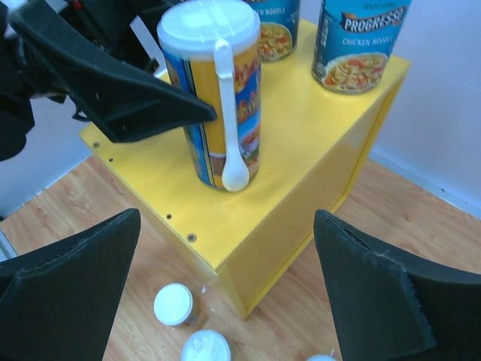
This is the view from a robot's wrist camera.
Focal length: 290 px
Query: Pushing a blind up over this picture from the bottom, which disappears first: the white-lidded can at 176,307 or the white spoon at 236,171?
Result: The white-lidded can.
Query: Would it be a mistake to say the white-lidded can at 176,307 is farther from the camera than the white spoon at 236,171?
Result: No.
